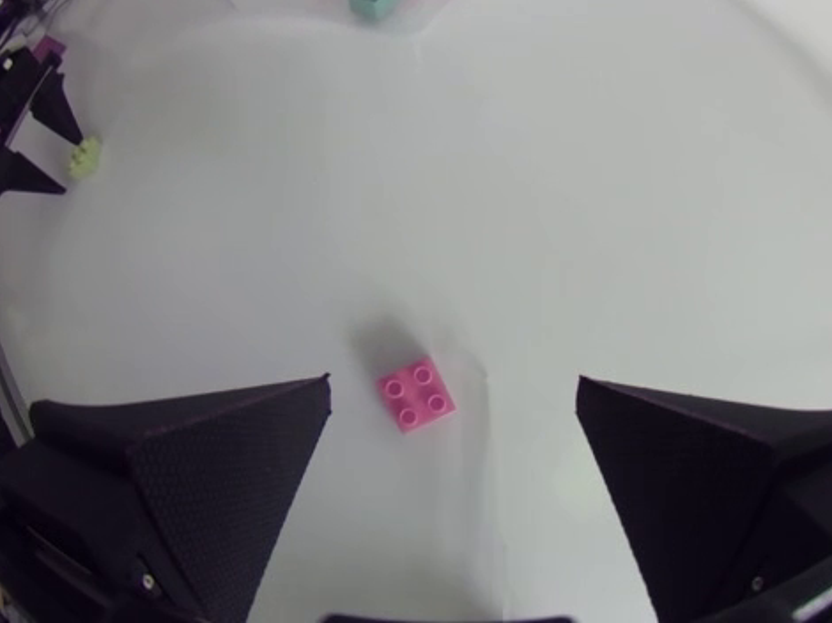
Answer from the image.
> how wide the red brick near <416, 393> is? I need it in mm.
roughly 33 millimetres
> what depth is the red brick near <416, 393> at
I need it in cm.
roughly 20.6 centimetres
